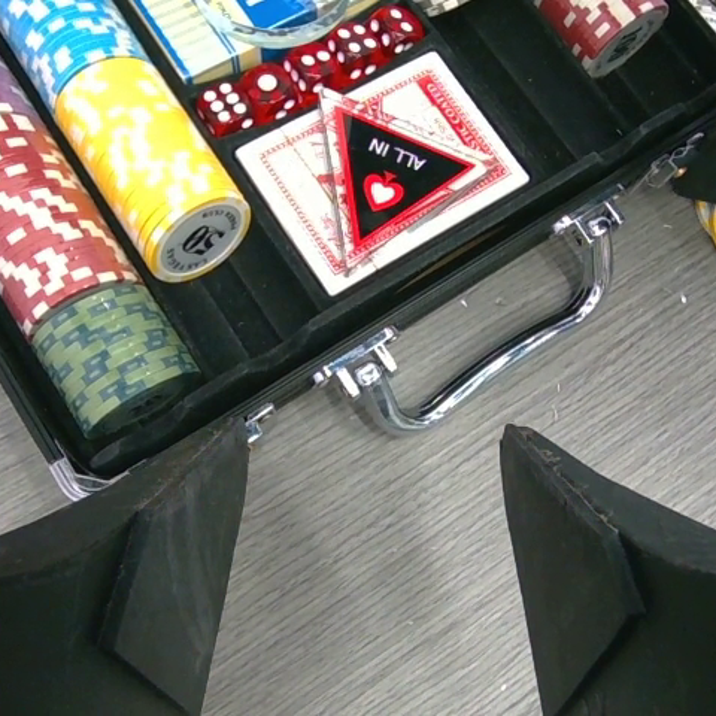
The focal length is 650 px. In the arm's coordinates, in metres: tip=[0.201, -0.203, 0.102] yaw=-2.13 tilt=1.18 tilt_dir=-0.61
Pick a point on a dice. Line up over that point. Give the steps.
Dice: at (223, 108)
Spot straight below the gripper: (342, 482)
Gap right in the image: about -0.048 m
Gap up in the image: about 0.129 m
Image right, in the arm's axes = (cos(yaw), sin(yaw)) = (cos(-2.13), sin(-2.13)) = (-0.531, -0.848)
Image up, in the arm's axes = (-sin(yaw), cos(yaw)) = (0.848, -0.531)
Move = gap right * image right + gap up * image up = -0.048 * (-0.531, -0.848) + 0.129 * (0.848, -0.531) = (0.135, -0.028) m
Goal = tip + move = (0.201, -0.203) + (0.135, -0.028) = (0.336, -0.231) m
Distance to move = sqrt(0.135^2 + (-0.028)^2) = 0.138 m
Lined up already (within 0.02 m)? 0.138 >= 0.02, so no
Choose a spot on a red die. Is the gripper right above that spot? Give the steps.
Red die: at (266, 85)
Spot straight below the gripper: (342, 482)
Gap right in the image: about -0.032 m
Gap up in the image: about 0.140 m
Image right, in the arm's axes = (cos(yaw), sin(yaw)) = (cos(-2.13), sin(-2.13)) = (-0.531, -0.848)
Image up, in the arm's axes = (-sin(yaw), cos(yaw)) = (0.848, -0.531)
Move = gap right * image right + gap up * image up = -0.032 * (-0.531, -0.848) + 0.140 * (0.848, -0.531) = (0.136, -0.047) m
Goal = tip + move = (0.201, -0.203) + (0.136, -0.047) = (0.337, -0.250) m
Distance to move = sqrt(0.136^2 + (-0.047)^2) = 0.144 m
Lined up (within 0.02 m)? 0.144 >= 0.02, so no
